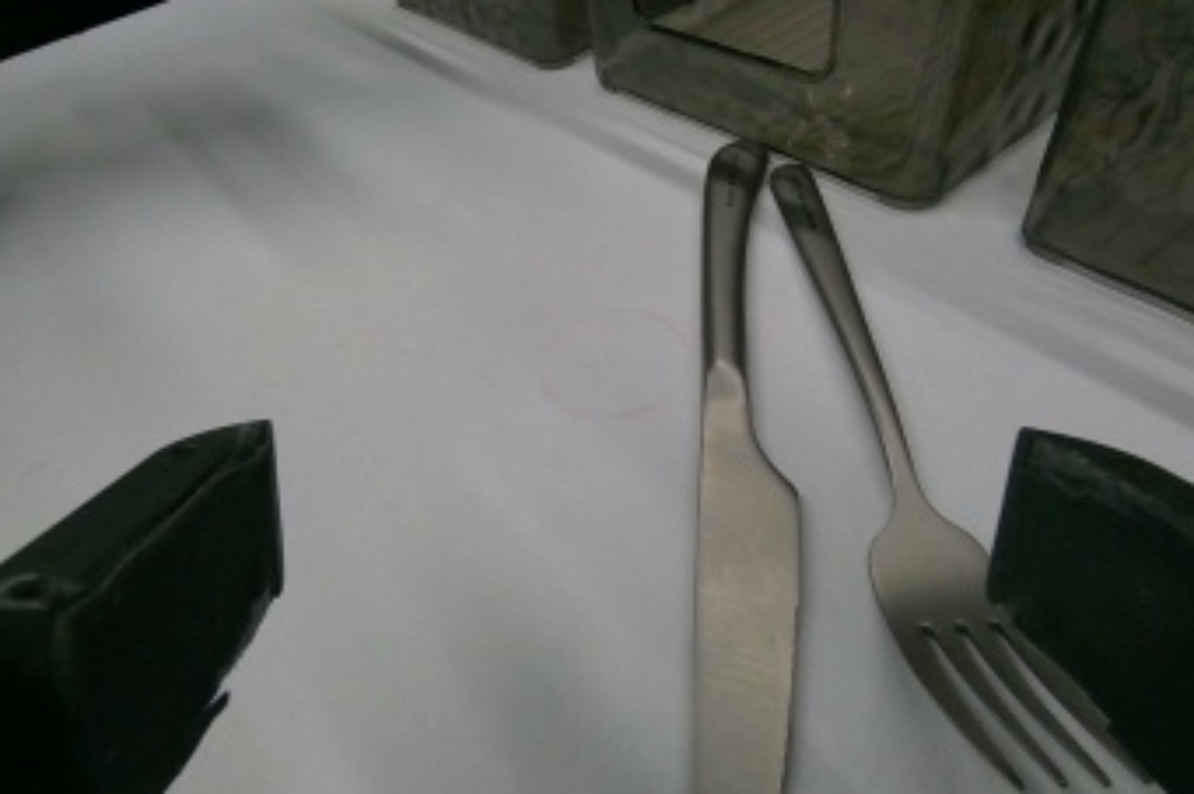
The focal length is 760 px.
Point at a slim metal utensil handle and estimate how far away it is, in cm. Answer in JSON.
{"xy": [796, 190], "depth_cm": 23.0}
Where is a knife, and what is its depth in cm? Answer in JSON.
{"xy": [751, 501], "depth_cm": 16.2}
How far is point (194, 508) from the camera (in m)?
0.07
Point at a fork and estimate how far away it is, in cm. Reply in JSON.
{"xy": [961, 641], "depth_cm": 13.6}
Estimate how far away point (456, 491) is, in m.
0.18
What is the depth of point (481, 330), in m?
0.22
